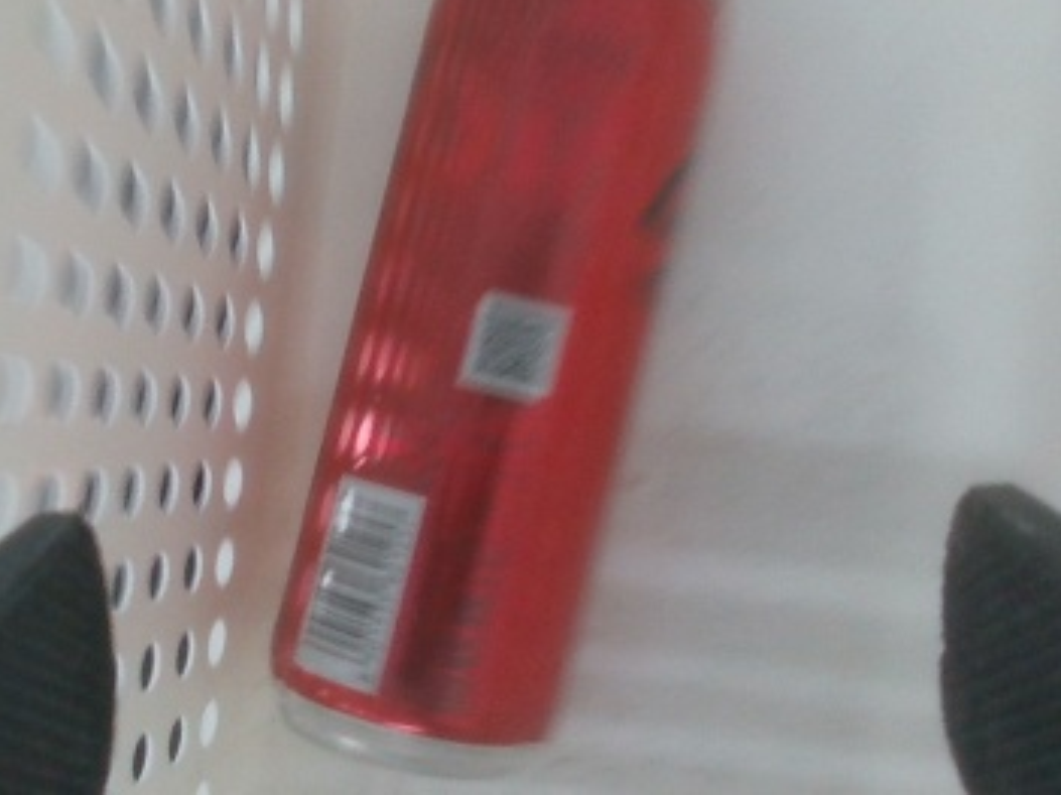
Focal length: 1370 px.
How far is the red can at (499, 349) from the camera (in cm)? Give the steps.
Real size ≈ 4.9 cm
Edge pixels: (358, 314), (634, 383)
Size in pixels = √((634 − 358)² + (383 − 314)²) = 284 px
Distance from the camera = focal length × real size / size in pixels = 1370 × 4.9 / 284 = 23.6 cm
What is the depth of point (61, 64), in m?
0.195
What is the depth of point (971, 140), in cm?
26.8
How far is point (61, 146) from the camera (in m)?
0.195
